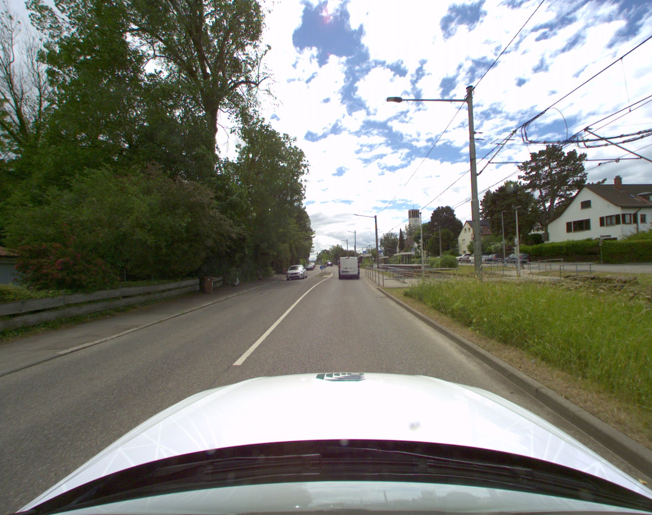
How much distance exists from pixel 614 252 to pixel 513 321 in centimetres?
3495

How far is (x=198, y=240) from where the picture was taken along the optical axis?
14.8 m

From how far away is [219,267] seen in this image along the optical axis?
63.2ft

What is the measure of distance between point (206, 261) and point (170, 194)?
226 inches

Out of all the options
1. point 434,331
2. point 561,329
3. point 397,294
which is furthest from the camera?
point 397,294

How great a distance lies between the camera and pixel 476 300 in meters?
6.15

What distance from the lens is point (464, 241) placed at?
2926 inches

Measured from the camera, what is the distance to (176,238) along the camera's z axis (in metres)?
14.3

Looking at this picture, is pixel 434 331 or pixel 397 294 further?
pixel 397 294

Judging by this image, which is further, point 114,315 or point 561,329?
point 114,315

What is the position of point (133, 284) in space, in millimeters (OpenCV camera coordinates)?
(-7291, 1027, 11382)

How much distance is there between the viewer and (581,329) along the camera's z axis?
12.8ft

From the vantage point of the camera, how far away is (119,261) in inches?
420

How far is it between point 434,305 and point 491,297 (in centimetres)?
235

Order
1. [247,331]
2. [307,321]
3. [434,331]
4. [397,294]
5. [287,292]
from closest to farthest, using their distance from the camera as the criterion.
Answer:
1. [434,331]
2. [247,331]
3. [307,321]
4. [397,294]
5. [287,292]

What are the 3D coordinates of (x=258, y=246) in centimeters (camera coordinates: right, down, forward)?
(-724, -121, 3204)

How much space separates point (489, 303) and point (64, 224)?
11.1 m

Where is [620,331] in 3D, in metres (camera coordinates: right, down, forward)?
(3.23, 0.81, 3.09)

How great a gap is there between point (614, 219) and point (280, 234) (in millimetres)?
40210

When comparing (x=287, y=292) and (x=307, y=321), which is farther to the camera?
(x=287, y=292)

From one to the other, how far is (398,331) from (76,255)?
30.8ft

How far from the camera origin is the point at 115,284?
408 inches

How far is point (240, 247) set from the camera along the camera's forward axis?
63.5 feet
